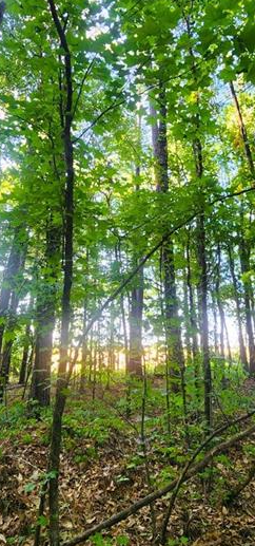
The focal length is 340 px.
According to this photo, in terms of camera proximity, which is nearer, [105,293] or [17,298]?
[105,293]

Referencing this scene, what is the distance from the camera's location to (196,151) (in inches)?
223

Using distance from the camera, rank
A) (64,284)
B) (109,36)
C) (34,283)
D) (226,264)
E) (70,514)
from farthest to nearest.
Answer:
(226,264), (34,283), (70,514), (64,284), (109,36)

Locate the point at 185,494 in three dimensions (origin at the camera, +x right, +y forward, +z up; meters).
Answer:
(0.70, 4.56, -2.63)

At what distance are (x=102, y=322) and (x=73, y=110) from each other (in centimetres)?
299

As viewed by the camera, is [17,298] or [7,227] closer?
[7,227]

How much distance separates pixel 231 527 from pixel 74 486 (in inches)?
73.1

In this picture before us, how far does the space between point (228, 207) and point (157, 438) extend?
12.8 feet

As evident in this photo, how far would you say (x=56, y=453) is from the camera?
3.05 meters

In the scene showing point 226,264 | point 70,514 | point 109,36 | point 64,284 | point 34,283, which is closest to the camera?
point 109,36

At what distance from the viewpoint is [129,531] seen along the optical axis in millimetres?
4022

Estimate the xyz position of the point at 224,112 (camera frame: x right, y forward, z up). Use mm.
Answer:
(3576, 11955, 5899)

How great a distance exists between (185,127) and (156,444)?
4678 millimetres

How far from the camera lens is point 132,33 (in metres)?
2.38

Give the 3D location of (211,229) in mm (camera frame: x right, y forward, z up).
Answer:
(1107, 4517, 593)

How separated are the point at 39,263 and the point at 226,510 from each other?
393 cm

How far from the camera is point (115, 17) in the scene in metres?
2.62

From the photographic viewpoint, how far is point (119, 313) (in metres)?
4.85

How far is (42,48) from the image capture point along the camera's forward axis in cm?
272

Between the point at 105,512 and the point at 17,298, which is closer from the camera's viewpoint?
the point at 105,512

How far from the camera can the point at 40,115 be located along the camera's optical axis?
2.95m

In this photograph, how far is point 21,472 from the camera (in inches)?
182

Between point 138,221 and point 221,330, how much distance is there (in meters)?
9.87
